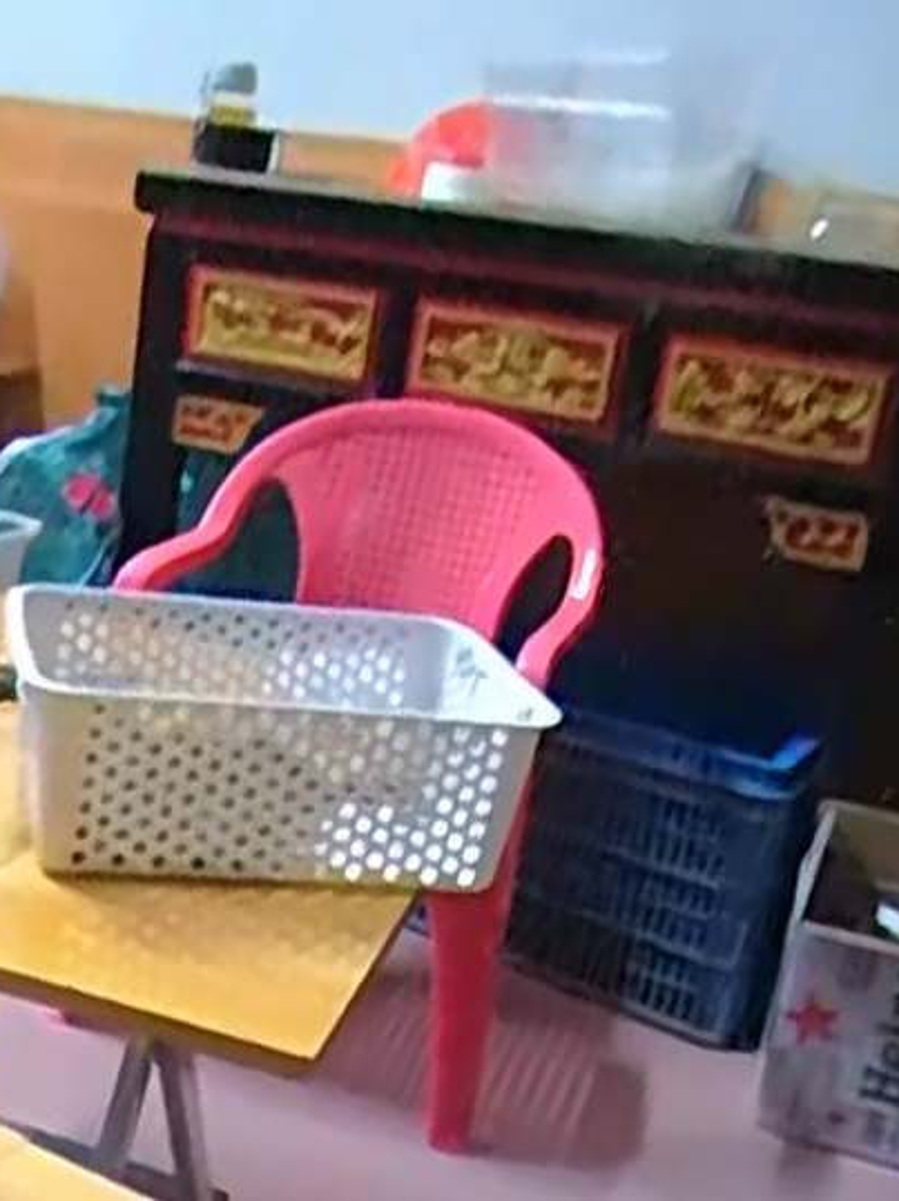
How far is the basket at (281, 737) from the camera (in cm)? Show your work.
Edges: (16, 692), (560, 720)
Actual span ≈ 32.9 cm
Span in pixels = √((560 − 16)² + (720 − 692)²) = 545 px
Focal length ≈ 1610 px
Distance from the camera = focal length × actual span / span in pixels = 1610 × 32.9 / 545 = 97.2 cm
